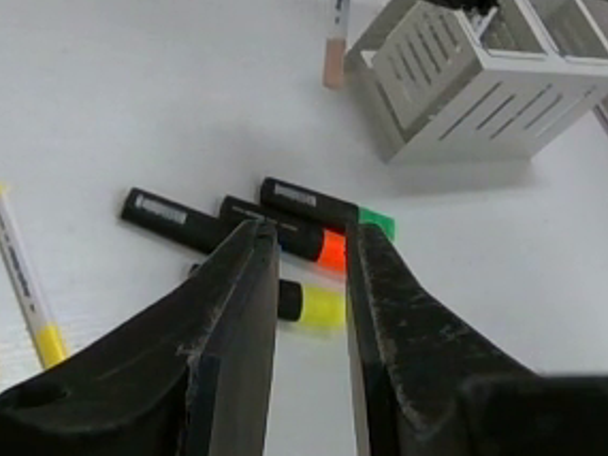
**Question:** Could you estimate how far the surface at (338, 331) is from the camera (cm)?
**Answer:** 56.4

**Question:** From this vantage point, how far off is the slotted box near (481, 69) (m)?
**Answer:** 0.587

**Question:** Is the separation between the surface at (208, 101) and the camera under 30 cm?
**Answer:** no

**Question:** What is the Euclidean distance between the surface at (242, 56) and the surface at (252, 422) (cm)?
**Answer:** 56.7

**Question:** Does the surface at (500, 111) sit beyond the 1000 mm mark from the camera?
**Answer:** no

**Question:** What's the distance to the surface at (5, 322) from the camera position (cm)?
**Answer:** 45.6

